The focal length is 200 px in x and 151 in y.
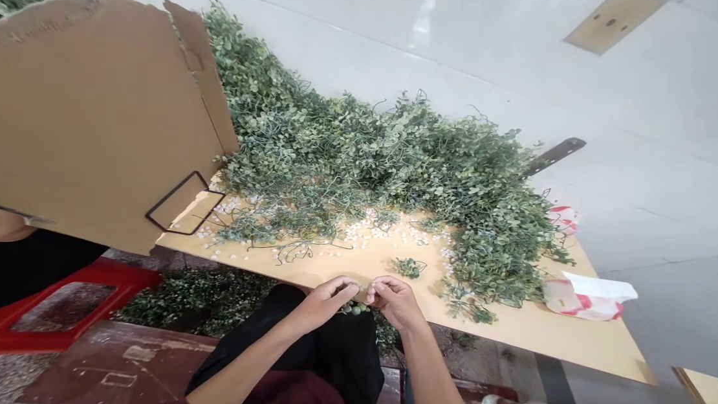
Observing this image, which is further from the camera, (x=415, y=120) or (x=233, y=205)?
(x=415, y=120)

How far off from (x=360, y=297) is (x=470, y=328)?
276 mm

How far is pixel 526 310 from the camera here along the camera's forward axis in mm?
484

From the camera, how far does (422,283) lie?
470mm

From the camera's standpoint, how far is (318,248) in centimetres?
44.3

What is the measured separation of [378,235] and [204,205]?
16.51 inches

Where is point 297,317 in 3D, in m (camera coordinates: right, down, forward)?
(-0.093, 0.229, 0.284)

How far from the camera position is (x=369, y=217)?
549 mm

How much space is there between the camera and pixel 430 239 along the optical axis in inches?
22.21

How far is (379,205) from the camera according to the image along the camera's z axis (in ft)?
1.861

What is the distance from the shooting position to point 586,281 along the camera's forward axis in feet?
1.658

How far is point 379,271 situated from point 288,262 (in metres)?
0.202

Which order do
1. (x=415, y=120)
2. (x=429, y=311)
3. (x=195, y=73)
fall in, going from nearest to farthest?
(x=195, y=73), (x=429, y=311), (x=415, y=120)

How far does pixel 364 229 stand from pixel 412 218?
164 millimetres

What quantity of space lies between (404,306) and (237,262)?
12.94 inches

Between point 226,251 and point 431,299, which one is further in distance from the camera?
point 431,299

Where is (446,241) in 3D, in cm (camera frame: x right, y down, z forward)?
(24.0, 14.9, 57.6)

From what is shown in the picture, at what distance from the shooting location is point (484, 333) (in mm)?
426

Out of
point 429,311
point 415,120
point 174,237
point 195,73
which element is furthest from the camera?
point 415,120

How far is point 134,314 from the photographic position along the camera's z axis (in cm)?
71.8

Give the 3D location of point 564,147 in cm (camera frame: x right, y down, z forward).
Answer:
(56.2, -19.6, 62.1)

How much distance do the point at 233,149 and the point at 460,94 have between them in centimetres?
59.3

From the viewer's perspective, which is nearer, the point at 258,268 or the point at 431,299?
the point at 258,268
